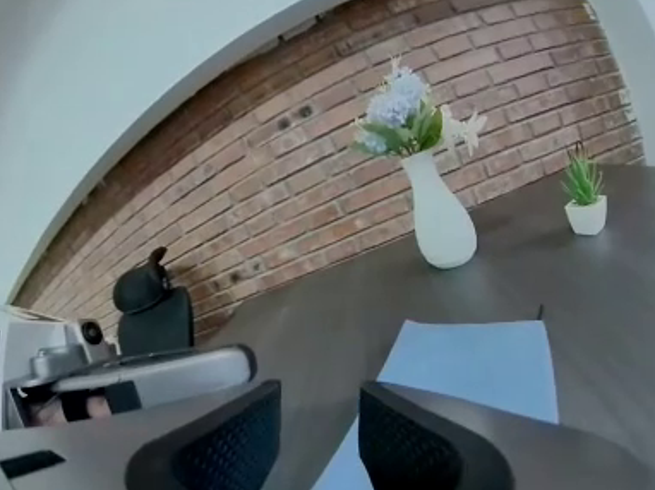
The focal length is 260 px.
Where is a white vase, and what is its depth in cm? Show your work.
Position in the image: (444, 232)
Edges: (414, 217), (460, 202)
Size in the image = √((460 − 414)² + (217 − 202)²) = 48 px
Actual size ≈ 8.0 cm
Depth = focal length × actual size ÷ size in the image = 260 × 8.0 ÷ 48 = 43.3 cm
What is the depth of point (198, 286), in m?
0.873
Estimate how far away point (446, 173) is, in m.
0.652
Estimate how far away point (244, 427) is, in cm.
7.2
